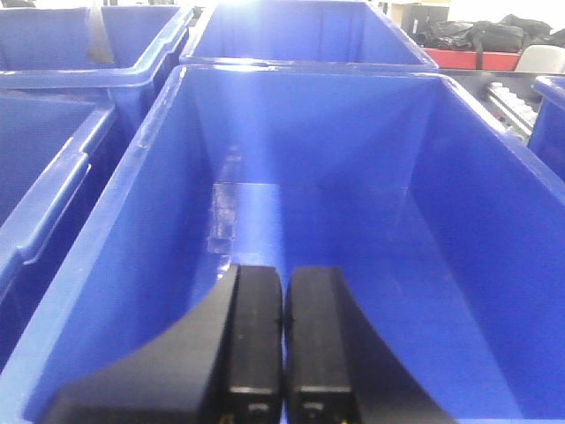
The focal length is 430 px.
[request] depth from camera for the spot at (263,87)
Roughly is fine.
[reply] around 559 millimeters
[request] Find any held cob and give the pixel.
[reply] not in frame
